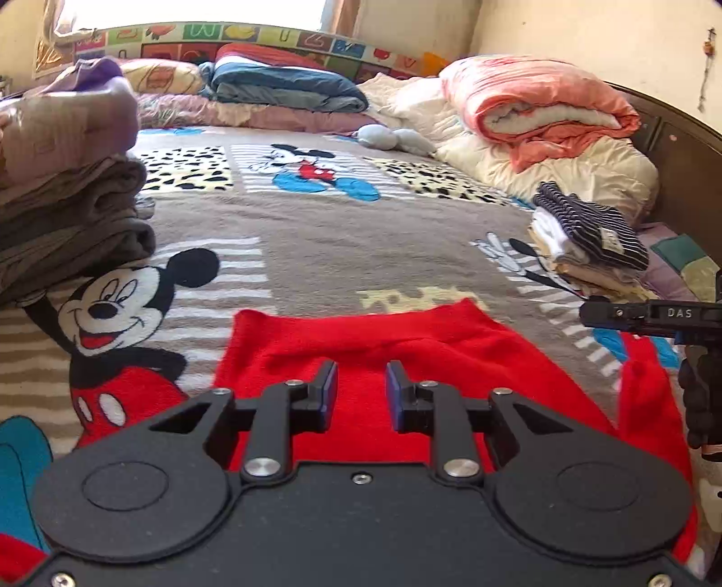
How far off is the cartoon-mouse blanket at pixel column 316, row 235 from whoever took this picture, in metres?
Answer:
Approximately 0.386 m
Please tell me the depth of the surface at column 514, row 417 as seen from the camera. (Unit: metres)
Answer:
Approximately 0.078 m
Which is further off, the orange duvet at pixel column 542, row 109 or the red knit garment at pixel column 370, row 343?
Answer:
The orange duvet
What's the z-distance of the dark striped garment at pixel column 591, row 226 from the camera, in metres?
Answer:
Approximately 0.438 m
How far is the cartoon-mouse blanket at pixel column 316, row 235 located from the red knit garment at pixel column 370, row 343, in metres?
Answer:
Approximately 0.183 m
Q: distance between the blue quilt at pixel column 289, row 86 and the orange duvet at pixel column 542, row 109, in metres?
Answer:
Approximately 0.787 m
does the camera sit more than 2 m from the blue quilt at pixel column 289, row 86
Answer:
No
